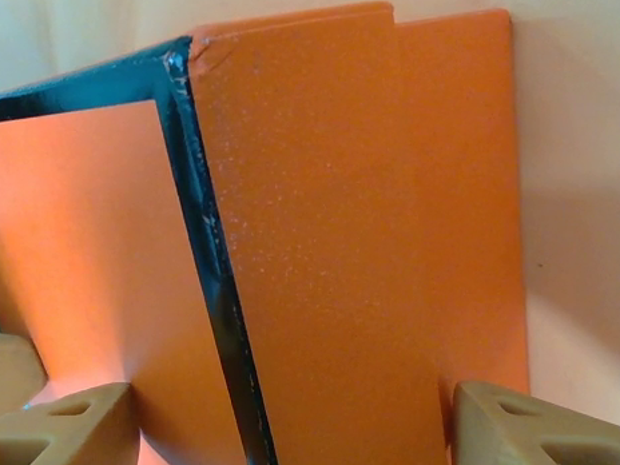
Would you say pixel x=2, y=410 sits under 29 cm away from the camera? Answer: Yes.
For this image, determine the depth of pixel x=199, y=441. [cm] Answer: 7.6 cm.
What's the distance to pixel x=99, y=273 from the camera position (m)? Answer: 0.081 m.
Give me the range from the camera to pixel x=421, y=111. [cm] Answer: 7.7 cm.
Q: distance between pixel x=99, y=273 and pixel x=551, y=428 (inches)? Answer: 2.8 in.
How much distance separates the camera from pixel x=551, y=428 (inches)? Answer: 3.0 in.
